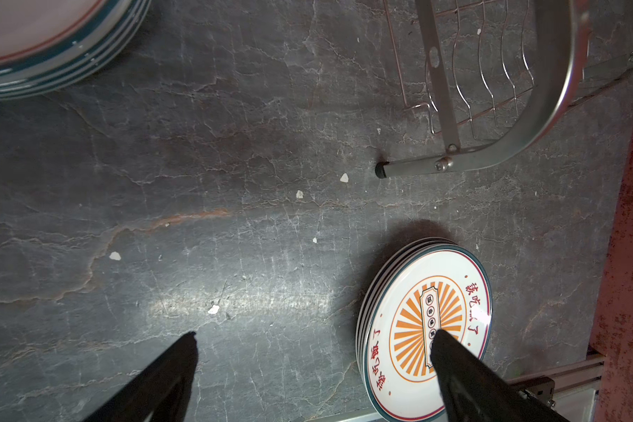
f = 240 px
- Work out where to send the fingers, relative to themselves, to reach the dish rack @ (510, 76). No need to be exact. Spell it out.
- Right by two hundred fifty-six millimetres, up by ninety-three millimetres, forward by two hundred eighty-seven millimetres.
